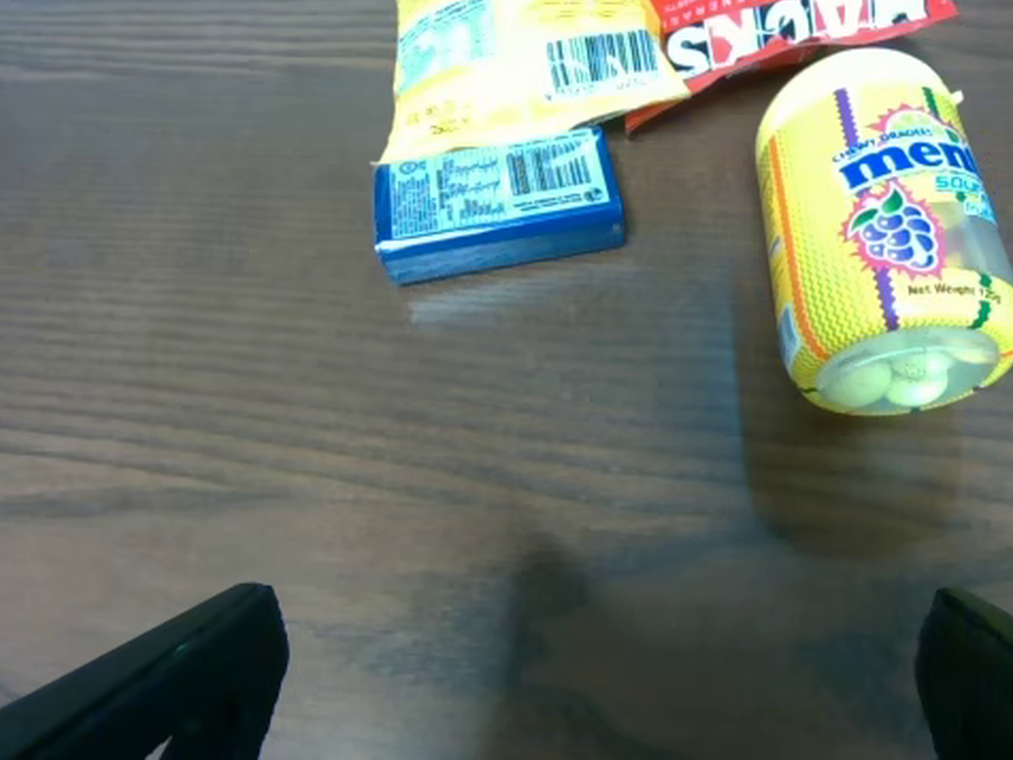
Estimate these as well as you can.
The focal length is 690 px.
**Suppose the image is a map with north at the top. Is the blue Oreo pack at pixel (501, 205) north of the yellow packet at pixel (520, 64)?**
No

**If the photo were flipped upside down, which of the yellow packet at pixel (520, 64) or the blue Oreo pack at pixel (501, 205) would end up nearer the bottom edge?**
The yellow packet

